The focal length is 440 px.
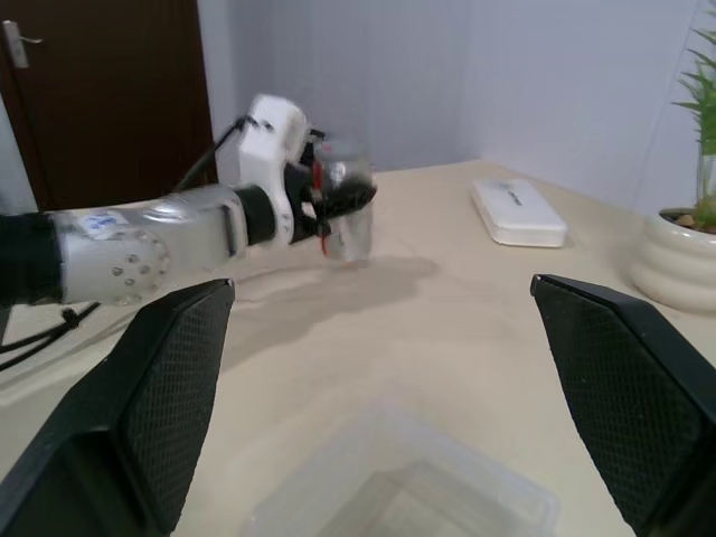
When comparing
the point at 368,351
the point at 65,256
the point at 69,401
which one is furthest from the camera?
the point at 368,351

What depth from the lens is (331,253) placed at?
420 millimetres

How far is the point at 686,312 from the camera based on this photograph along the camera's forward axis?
0.402 metres

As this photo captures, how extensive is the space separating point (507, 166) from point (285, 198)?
65.4 cm

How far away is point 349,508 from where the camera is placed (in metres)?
0.225

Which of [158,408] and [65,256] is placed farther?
[65,256]

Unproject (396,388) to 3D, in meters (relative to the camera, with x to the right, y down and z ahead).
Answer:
(0.032, 0.083, 0.304)

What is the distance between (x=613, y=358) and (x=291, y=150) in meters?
0.300

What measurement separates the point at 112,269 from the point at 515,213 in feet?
1.577

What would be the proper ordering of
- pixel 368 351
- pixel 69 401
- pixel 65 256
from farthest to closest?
pixel 368 351
pixel 65 256
pixel 69 401

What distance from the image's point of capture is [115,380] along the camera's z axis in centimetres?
6.1

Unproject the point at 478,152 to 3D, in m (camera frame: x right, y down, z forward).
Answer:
(0.271, -0.242, 0.923)

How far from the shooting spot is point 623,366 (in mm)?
70

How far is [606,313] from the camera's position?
7.4 centimetres

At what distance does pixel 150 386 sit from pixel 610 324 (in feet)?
0.240

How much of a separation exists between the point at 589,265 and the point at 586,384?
0.470 meters

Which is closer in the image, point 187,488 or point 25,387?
point 187,488

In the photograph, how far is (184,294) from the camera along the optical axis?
0.085 meters

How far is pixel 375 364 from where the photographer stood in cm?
33.0

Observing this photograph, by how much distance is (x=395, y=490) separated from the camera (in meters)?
0.234

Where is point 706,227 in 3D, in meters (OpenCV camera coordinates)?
(0.339, -0.038, 0.412)

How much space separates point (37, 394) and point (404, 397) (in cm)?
24.6

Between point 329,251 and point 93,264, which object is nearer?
point 93,264
